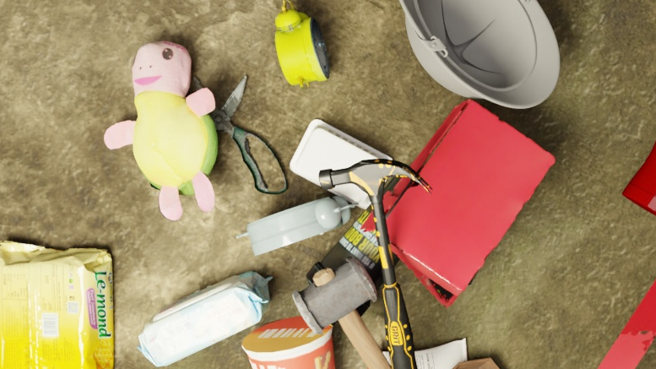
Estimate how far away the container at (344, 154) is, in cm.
105.2
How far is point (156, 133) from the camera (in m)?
0.979
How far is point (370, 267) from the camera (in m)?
0.998
